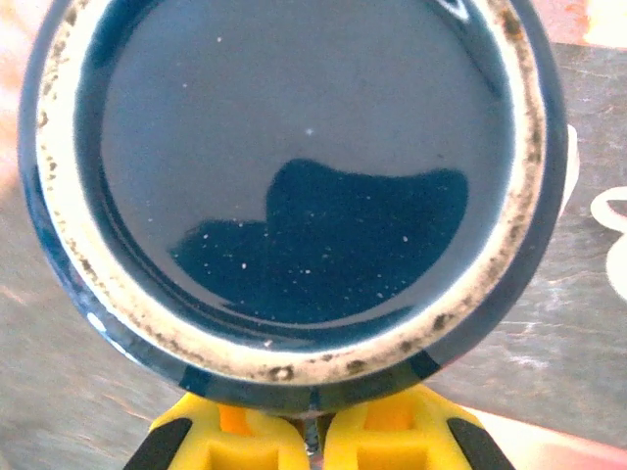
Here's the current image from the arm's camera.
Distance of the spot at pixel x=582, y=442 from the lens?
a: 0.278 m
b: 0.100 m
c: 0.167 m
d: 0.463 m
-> a
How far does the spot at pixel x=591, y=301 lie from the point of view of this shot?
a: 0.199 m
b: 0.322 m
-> b
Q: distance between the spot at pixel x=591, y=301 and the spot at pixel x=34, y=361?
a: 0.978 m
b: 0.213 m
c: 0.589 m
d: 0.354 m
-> c
